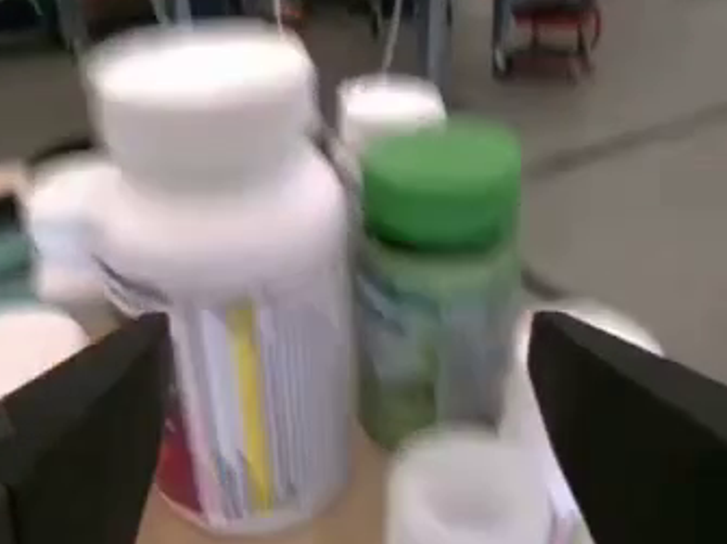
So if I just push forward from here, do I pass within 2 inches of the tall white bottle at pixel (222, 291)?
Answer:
yes
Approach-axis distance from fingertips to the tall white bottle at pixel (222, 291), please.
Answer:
Estimated 4.2 centimetres.
